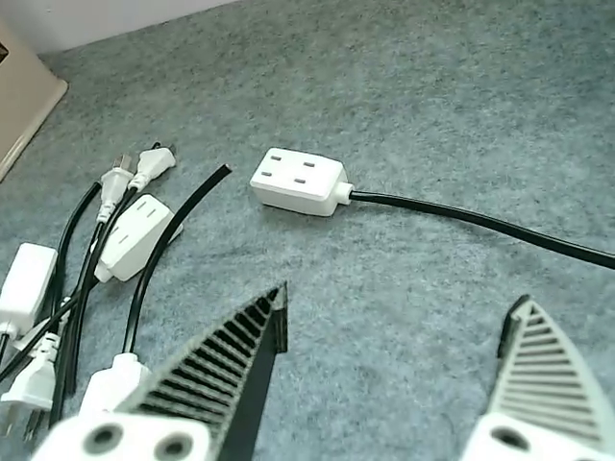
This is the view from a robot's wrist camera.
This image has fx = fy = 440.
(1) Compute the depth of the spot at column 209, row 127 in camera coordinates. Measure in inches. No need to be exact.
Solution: about 13 in
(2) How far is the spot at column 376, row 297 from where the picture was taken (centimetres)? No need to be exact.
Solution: about 20 cm
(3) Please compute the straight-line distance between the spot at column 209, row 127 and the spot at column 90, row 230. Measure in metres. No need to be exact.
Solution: about 0.11 m
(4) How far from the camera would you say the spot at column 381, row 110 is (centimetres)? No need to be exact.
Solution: about 27 cm
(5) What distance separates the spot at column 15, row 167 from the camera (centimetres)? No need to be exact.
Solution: about 37 cm
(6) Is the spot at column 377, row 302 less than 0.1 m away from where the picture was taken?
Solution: no
